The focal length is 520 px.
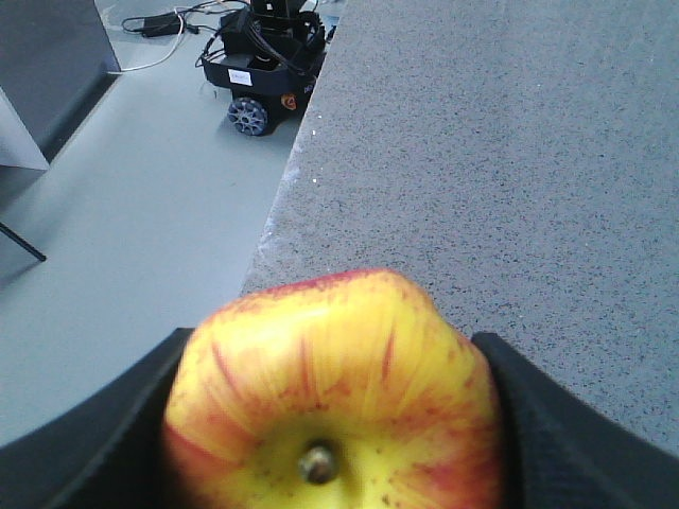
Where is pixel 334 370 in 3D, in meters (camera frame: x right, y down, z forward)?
(-0.001, 0.022, 0.086)

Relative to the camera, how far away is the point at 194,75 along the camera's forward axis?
2286mm

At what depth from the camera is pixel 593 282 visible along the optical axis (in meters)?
0.49

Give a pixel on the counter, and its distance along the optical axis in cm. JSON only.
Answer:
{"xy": [509, 159], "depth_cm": 61.4}

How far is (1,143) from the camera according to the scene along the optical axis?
1.86m

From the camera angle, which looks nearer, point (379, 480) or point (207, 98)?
point (379, 480)

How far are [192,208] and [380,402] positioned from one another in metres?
1.76

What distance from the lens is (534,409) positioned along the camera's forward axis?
0.274 ft

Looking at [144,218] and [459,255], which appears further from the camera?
[144,218]

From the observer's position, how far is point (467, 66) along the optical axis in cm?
74.7

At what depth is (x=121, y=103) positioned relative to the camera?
7.137ft

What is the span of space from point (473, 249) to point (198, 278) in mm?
1193

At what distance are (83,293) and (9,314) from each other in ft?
0.68

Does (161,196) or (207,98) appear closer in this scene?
(161,196)

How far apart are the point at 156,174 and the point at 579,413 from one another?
6.385 feet

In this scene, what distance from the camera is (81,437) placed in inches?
3.01

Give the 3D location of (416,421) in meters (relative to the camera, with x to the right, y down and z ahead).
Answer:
(0.013, 0.031, 0.088)

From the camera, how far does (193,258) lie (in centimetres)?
162.8

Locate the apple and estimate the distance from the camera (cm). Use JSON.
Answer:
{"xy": [330, 371], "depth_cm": 8.6}
